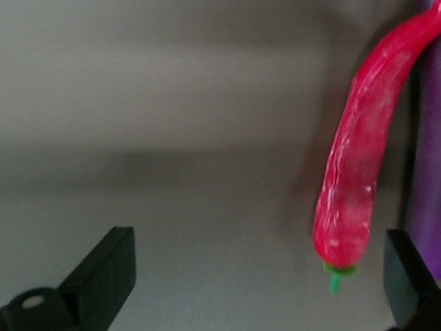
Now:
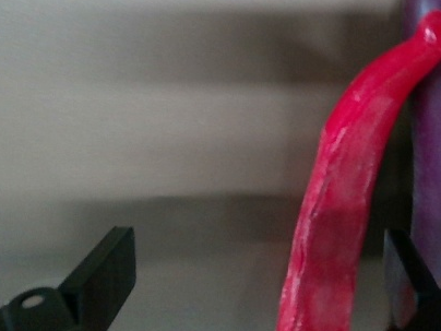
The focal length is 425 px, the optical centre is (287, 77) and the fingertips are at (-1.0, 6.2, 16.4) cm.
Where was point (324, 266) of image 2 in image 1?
[353, 180]
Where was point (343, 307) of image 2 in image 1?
[366, 210]
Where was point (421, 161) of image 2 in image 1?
[427, 100]
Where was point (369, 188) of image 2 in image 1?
[387, 122]
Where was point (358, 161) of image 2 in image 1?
[381, 101]
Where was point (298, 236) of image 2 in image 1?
[332, 157]
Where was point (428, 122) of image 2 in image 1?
[434, 72]
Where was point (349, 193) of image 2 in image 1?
[373, 126]
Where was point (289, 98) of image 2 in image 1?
[328, 55]
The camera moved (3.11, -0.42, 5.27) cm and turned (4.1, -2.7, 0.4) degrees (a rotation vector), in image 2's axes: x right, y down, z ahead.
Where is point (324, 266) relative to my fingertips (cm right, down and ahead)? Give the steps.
In image 1: (353, 180)
Lens distortion: small
With the camera's turn undone = (353, 180) rotated by (-4.1, 2.7, -0.4) degrees = (376, 213)
Disparity in y = 213 − 266 = -53 px
Pixels from centre = 213 − 77 = 136 px
Depth = (focal length × move down − pixels from centre × move ahead) ÷ disparity = (425 × (-0.42) − 136 × 5.27) ÷ (-53) = (-178.5 − 716.72) ÷ (-53) = -895.22 ÷ (-53) = 16.9 cm
Right of the camera = (x − centre x) × depth ÷ focal length = (324 − 287) × 16.9 ÷ 425 = 1.5 cm
Down from the camera = (y − centre y) × depth ÷ focal length = (266 − 77) × 16.9 ÷ 425 = 7.5 cm
From the fingertips = (right, down, depth) − fingertips = (1.5, 7.5, 16.9) − (-1.0, 6.2, 16.4) = (2.5, 1.3, 0.5) cm
Would closing now pinch that exact spot? maybe
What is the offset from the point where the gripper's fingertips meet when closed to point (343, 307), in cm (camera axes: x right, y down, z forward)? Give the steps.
In image 1: (366, 210)
Lens distortion: small
With the camera's turn undone = (366, 210) rotated by (-4.1, 2.7, -0.4) degrees = (390, 245)
Disparity in y = 245 − 307 = -62 px
Pixels from centre = 245 − 77 = 168 px
Depth = (focal length × move down − pixels from centre × move ahead) ÷ disparity = (425 × (-0.42) − 168 × 5.27) ÷ (-62) = (-178.5 − 885.36) ÷ (-62) = -1063.86 ÷ (-62) = 17.2 cm
Right of the camera = (x − centre x) × depth ÷ focal length = (343 − 287) × 17.2 ÷ 425 = 2.3 cm
Down from the camera = (y − centre y) × depth ÷ focal length = (307 − 77) × 17.2 ÷ 425 = 9.3 cm
From the fingertips = (right, down, depth) − fingertips = (2.3, 9.3, 17.2) − (-1.0, 6.2, 16.4) = (3.3, 3.1, 0.8) cm
Would closing now pinch that exact spot? no
